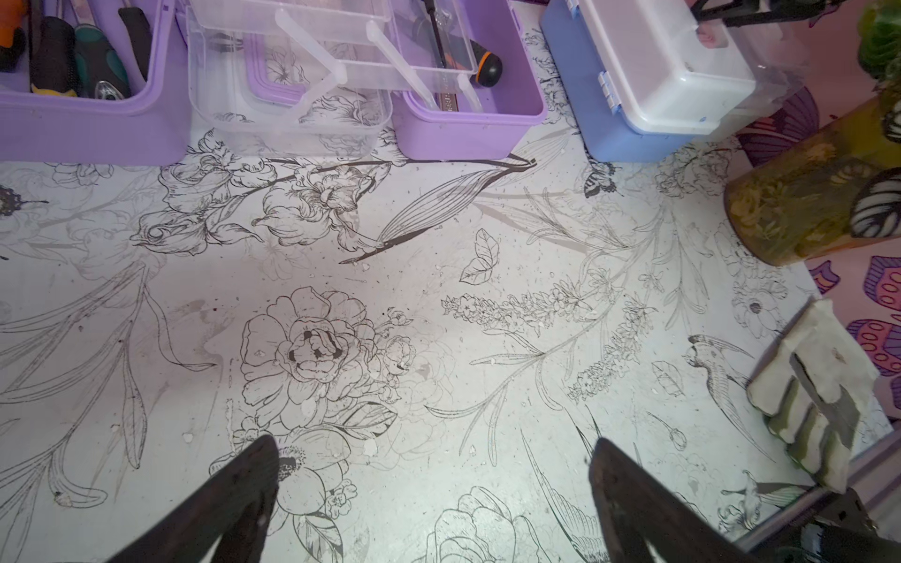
Is the purple box at (133, 132) leftward or rightward of the gripper? -> I'd say left.
Is the green-and-black-handled screwdriver at (101, 69) leftward or rightward of the gripper? -> I'd say left.
In the direction the gripper is pointing, how far off is the green-and-black-handled screwdriver at (101, 69)? -> Estimated 24.6 cm.
